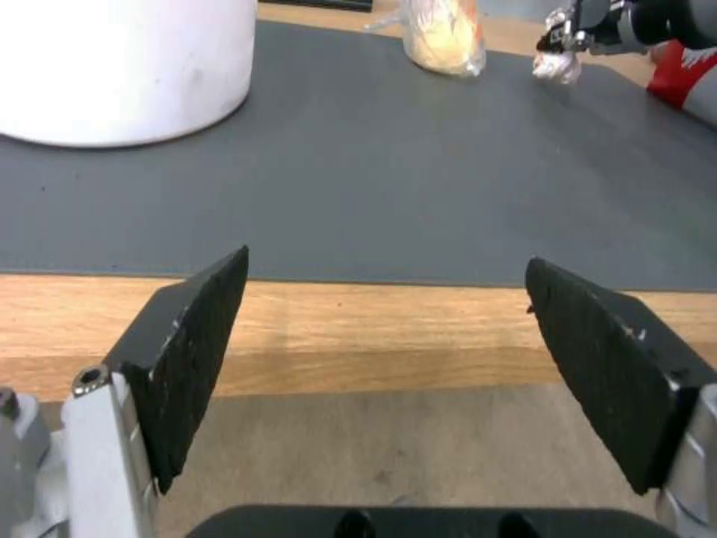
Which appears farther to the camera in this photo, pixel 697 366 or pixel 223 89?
pixel 223 89

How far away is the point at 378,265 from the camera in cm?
18.5

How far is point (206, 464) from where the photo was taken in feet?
3.015

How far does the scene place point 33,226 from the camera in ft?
0.553

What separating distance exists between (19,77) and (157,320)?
6.89 inches

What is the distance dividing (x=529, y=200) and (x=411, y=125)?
4.23 inches

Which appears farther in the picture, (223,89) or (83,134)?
(223,89)

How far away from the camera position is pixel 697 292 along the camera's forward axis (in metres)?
0.204

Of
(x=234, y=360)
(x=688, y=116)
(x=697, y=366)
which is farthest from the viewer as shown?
(x=688, y=116)

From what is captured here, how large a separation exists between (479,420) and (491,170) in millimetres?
940

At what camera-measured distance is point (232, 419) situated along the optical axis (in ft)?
3.295

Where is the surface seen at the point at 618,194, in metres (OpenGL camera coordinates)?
(0.195, 0.044, -0.269)

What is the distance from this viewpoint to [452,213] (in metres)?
0.224

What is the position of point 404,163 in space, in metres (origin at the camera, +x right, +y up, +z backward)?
(0.033, 0.058, -0.259)

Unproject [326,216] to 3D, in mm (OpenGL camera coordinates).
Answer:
(-18, 24, -206)

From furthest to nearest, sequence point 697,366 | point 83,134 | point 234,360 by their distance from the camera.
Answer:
point 83,134 > point 234,360 > point 697,366

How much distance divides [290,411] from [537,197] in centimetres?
91.2

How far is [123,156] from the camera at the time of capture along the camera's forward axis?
0.705 ft

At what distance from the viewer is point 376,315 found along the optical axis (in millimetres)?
163

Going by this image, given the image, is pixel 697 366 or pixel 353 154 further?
pixel 353 154

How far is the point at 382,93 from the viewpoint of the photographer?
0.342 m

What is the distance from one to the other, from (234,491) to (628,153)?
915 mm

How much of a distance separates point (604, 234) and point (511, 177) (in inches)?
2.61
